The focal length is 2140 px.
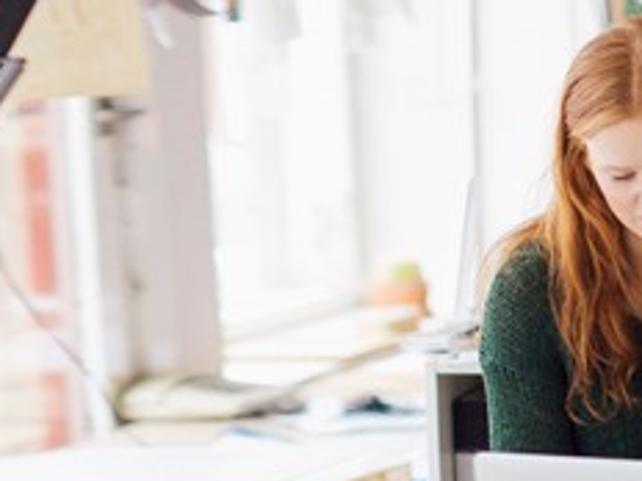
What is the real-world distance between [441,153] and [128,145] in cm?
200

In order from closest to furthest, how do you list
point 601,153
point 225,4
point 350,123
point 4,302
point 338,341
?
1. point 601,153
2. point 225,4
3. point 4,302
4. point 338,341
5. point 350,123

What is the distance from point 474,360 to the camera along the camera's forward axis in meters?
2.48

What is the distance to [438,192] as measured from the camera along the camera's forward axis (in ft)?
19.7

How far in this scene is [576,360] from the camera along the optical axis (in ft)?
7.03

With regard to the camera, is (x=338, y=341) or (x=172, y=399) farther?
(x=338, y=341)

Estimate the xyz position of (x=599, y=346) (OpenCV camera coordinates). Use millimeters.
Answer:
(280, 108, 2146)

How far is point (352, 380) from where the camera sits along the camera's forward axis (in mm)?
4517

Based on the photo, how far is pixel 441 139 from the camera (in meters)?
5.88

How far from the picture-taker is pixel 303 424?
3549 mm

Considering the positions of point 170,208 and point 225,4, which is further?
point 170,208

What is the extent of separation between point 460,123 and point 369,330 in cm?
76

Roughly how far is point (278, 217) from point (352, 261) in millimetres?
379

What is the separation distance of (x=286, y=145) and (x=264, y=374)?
1.33m

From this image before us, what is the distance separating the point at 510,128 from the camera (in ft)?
18.0

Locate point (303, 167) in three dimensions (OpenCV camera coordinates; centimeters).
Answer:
(-5, -20, 580)

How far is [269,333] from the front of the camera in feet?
17.4

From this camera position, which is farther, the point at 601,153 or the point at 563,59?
the point at 563,59

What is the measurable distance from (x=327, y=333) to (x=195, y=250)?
43.8 inches

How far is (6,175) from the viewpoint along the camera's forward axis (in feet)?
13.1

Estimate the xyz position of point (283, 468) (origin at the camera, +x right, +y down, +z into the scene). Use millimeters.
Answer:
(-38, 234, 2203)

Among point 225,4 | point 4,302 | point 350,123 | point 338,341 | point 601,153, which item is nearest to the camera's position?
point 601,153

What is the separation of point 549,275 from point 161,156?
6.47ft
